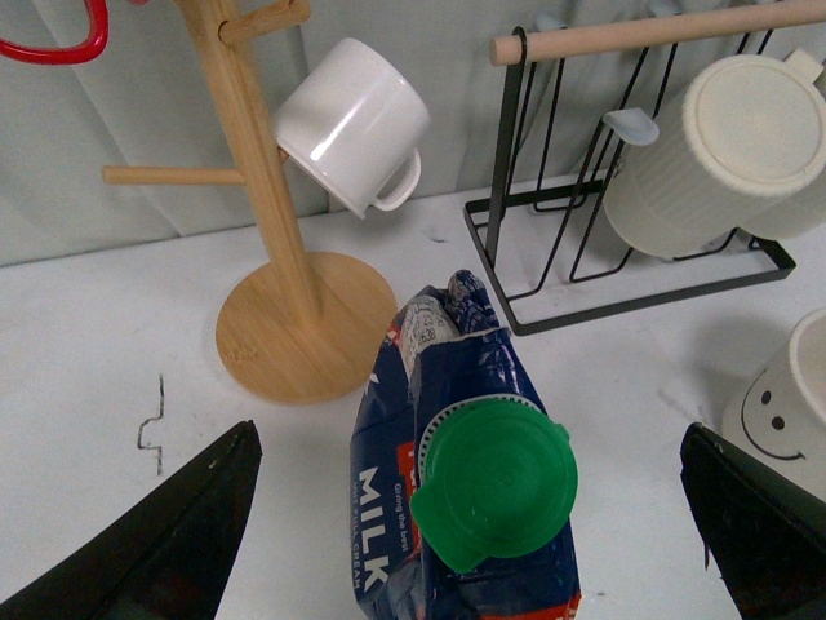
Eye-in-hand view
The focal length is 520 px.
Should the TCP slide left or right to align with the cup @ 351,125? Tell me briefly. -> In the photo, the cup @ 351,125 is found to the left of the gripper.
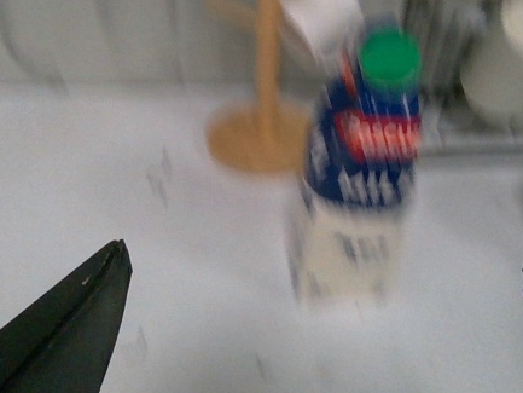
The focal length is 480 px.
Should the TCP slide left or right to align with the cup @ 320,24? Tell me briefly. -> In the photo, the cup @ 320,24 is found to the right of the gripper.
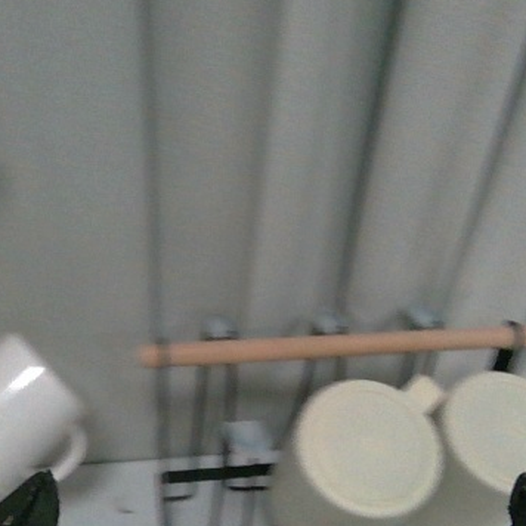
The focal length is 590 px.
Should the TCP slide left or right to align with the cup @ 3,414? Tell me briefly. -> In the photo, the cup @ 3,414 is found to the left of the gripper.
